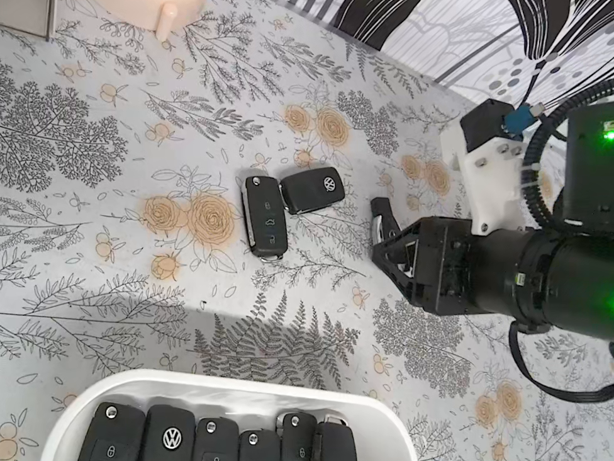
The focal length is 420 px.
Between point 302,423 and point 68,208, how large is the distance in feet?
0.741

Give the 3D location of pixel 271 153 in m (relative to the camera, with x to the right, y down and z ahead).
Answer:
(-0.035, -0.064, 0.397)

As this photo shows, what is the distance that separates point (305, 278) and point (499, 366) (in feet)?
0.841

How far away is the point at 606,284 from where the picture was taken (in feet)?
0.854

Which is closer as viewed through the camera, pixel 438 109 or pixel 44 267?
pixel 44 267

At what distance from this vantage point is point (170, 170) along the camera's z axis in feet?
1.090

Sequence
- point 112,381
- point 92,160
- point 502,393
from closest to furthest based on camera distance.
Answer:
point 112,381, point 92,160, point 502,393

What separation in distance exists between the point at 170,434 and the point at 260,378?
0.087 metres

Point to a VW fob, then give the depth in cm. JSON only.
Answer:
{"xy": [310, 191], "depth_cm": 38.8}

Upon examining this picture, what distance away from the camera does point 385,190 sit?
47.0 centimetres

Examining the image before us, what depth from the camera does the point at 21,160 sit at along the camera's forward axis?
0.268 meters

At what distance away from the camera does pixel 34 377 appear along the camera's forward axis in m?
0.234

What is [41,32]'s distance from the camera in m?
0.294

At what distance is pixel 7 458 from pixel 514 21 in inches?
24.94

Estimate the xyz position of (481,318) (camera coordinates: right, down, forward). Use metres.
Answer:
(0.185, 0.093, 0.498)

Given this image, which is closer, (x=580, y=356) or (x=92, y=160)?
(x=92, y=160)

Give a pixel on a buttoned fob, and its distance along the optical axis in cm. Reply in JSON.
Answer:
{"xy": [266, 213], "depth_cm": 35.3}

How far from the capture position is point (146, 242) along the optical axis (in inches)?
11.90

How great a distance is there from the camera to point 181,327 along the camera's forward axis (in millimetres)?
299
